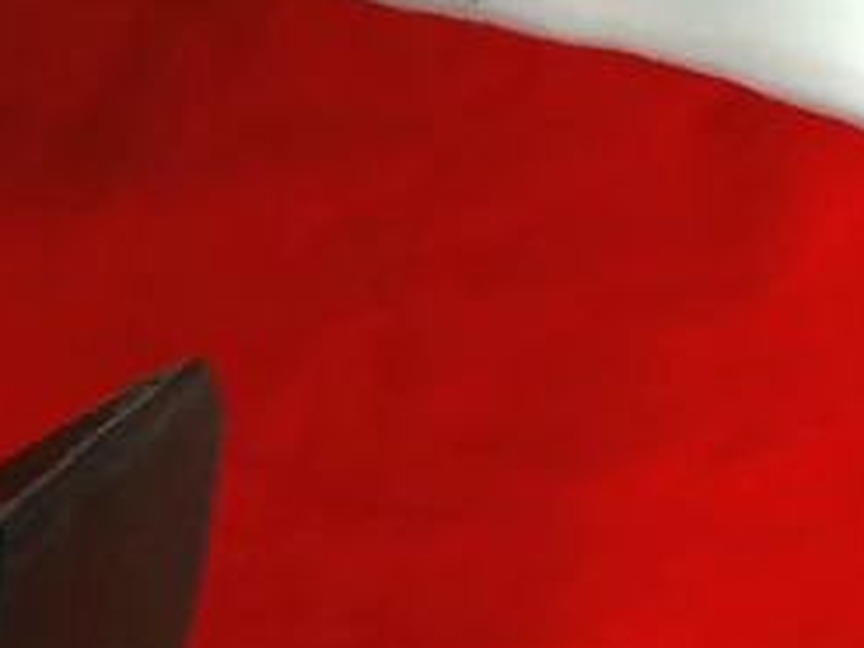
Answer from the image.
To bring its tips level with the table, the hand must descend 6.7 centimetres.
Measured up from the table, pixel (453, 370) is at 0.0 centimetres.
